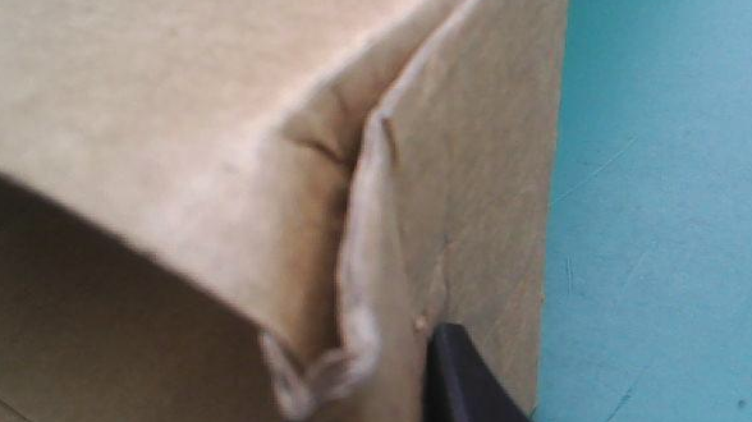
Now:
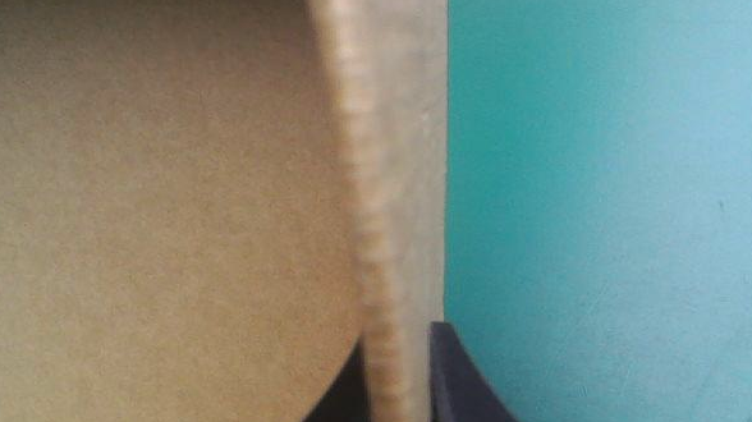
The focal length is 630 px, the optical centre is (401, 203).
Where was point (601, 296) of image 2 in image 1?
[625, 147]
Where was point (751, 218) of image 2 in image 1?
out of view
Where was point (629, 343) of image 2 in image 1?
[658, 214]
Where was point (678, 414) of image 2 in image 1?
[723, 326]
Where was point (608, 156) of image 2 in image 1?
out of view
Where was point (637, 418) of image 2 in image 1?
[653, 322]
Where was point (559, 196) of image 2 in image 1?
[586, 19]
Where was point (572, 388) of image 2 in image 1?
[553, 263]
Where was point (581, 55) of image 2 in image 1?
out of view
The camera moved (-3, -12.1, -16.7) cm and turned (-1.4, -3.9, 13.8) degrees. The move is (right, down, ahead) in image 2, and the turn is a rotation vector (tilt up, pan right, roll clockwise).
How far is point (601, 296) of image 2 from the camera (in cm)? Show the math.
Same point in image 1: (625, 147)
Lens distortion: small
With the camera's turn undone = (625, 147) rotated by (1.4, 3.9, -13.8) degrees = (653, 71)
Parallax in y = 71 - 296 = -225 px
Pixels from centre = 71 - 203 = -132 px
Depth = (focal length × move down - pixels from centre × move ahead) / parallax = (630 × (-12.1) - (-132) × (-16.7)) / (-225) = (-7623 - 2204.4) / (-225) = -9827.4 / (-225) = 43.7 cm
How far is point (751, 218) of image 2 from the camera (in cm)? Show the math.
Same point in image 1: out of view, so can't triangulate
Depth ≈ 42.7 cm
